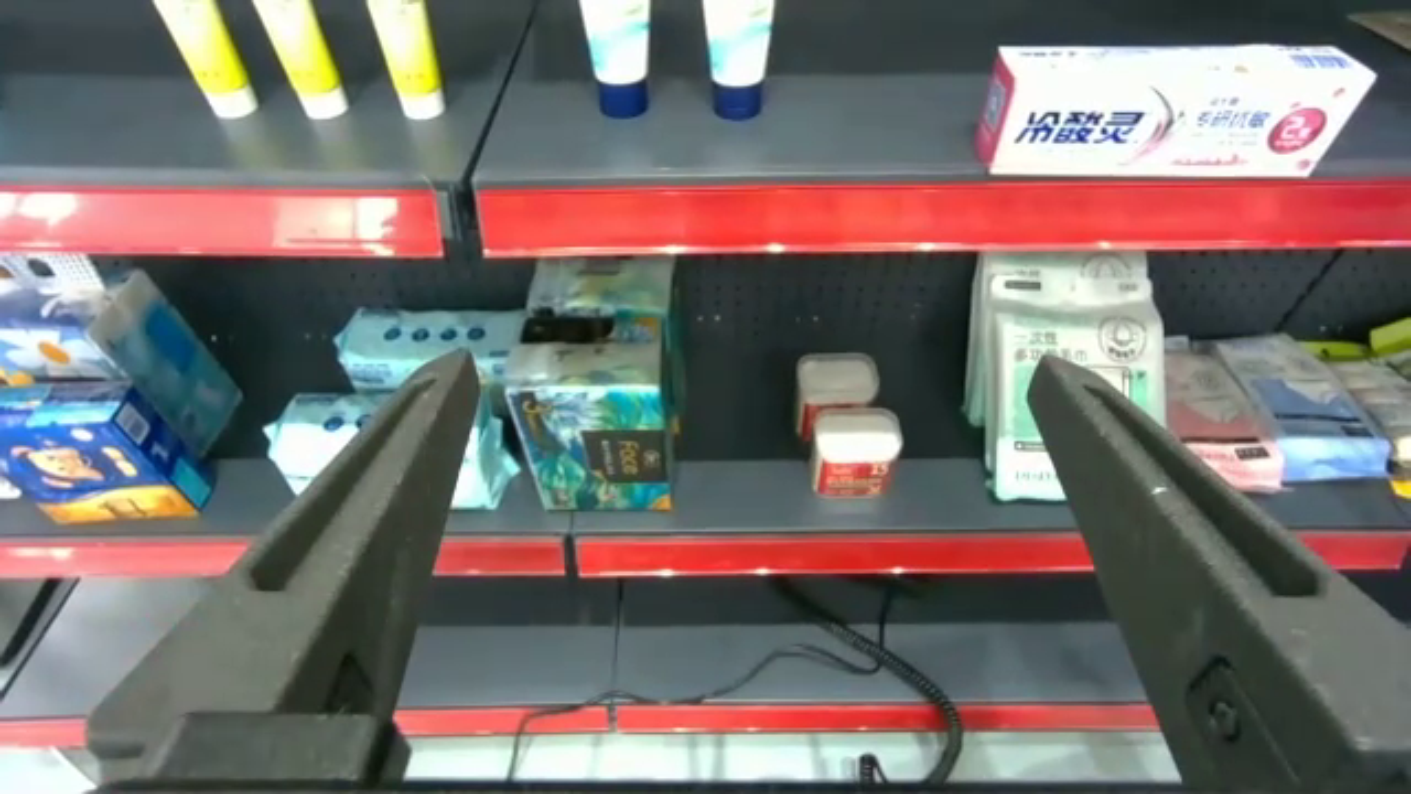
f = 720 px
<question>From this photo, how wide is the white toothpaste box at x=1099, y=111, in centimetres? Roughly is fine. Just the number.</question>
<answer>7</answer>
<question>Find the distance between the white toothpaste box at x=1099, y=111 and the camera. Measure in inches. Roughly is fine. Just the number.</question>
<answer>16</answer>
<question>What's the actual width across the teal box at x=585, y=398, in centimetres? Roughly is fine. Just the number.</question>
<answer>13</answer>
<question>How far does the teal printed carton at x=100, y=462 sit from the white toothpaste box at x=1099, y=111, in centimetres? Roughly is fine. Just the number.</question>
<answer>86</answer>
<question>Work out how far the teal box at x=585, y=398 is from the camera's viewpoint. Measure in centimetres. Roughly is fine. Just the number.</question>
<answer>60</answer>
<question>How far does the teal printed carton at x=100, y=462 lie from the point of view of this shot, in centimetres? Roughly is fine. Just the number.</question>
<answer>66</answer>
